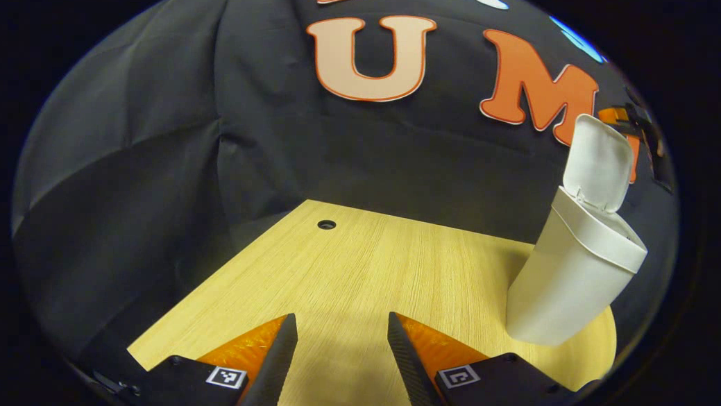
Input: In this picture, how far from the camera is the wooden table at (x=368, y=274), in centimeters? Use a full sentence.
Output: Measured from the camera, the wooden table at (x=368, y=274) is 47.0 centimeters away.
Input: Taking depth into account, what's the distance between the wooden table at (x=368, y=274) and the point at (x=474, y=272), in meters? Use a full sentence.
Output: The real-world distance between the wooden table at (x=368, y=274) and the point at (x=474, y=272) is approximately 0.276 meters.
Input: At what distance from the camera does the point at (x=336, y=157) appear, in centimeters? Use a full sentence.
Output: In camera coordinates, the point at (x=336, y=157) has a depth of 61.3 centimeters.
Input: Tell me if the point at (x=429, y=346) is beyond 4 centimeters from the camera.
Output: yes
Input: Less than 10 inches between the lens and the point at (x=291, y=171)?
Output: no
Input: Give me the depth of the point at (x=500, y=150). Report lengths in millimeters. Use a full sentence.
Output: The range from the camera to the point at (x=500, y=150) is 469 millimeters.
